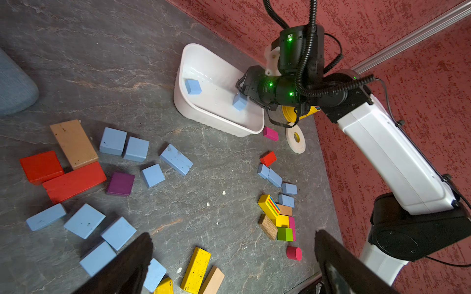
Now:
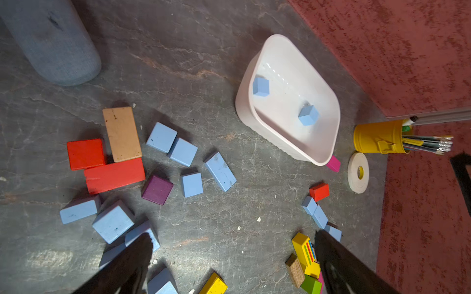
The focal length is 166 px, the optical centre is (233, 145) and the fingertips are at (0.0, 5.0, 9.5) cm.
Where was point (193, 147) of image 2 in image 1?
[145, 141]
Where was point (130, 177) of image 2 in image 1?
[91, 180]
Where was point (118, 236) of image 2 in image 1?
[92, 230]
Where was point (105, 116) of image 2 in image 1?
[53, 130]
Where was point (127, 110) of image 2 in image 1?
[74, 122]
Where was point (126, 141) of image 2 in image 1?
[80, 148]
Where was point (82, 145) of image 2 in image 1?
[36, 159]
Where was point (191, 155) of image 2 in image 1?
[144, 149]
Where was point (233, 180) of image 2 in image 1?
[190, 164]
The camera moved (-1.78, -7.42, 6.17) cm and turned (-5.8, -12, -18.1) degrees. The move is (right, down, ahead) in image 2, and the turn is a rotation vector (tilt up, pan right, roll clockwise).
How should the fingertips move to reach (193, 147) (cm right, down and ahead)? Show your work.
In image 1: (145, 141)
Lens distortion: small
Corrected for the turn = (145, 141) rotated by (5.8, 12, 18.1) degrees = (192, 105)
Shift in y = 105 - 147 = -42 px
Pixels from centre = 105 - 145 = -40 px
Depth = (focal length * move down - pixels from centre * move ahead) / shift = (166 * (-7.42) - (-40) * 6.17) / (-42) = (-1231.72 - (-246.8)) / (-42) = -984.92 / (-42) = 23.5 cm
Right of the camera = (x - centre x) * depth / focal length = (193 - 233) * 23.5 / 166 = -5.7 cm
Down from the camera = (y - centre y) * depth / focal length = (147 - 145) * 23.5 / 166 = 0.3 cm
From the fingertips = (right, down, depth) - fingertips = (-5.7, 0.3, 23.5) - (0.0, 5.0, 9.5) = (-5.7, -4.7, 14.0) cm
Would the fingertips close on that exact spot? no
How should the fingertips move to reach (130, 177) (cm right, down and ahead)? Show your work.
In image 1: (91, 180)
Lens distortion: small
Corrected for the turn = (91, 180) rotated by (5.8, 12, 18.1) degrees = (142, 125)
Shift in y = 125 - 177 = -52 px
Pixels from centre = 125 - 145 = -20 px
Depth = (focal length * move down - pixels from centre * move ahead) / shift = (166 * (-7.42) - (-20) * 6.17) / (-52) = (-1231.72 - (-123.4)) / (-52) = -1108.32 / (-52) = 21.3 cm
Right of the camera ~ -13.3 cm
Down from the camera ~ 3.8 cm
From the fingertips = (right, down, depth) - fingertips = (-13.3, 3.8, 21.3) - (0.0, 5.0, 9.5) = (-13.3, -1.2, 11.8) cm
Would the fingertips close on that exact spot? no
